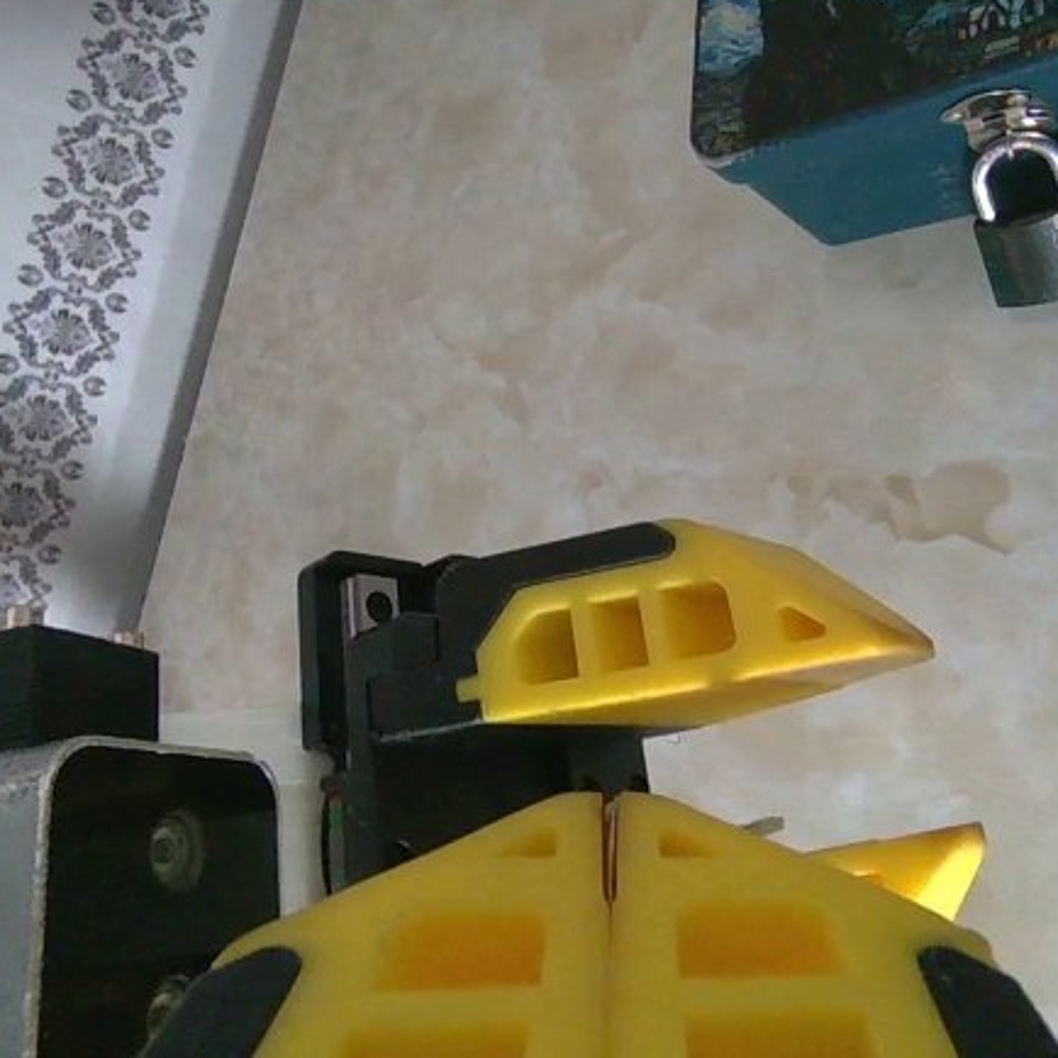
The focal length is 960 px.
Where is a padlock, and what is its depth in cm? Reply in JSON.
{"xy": [1047, 254], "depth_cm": 27.3}
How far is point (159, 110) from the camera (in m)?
0.66
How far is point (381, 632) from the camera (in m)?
0.15
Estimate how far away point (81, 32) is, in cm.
61.9
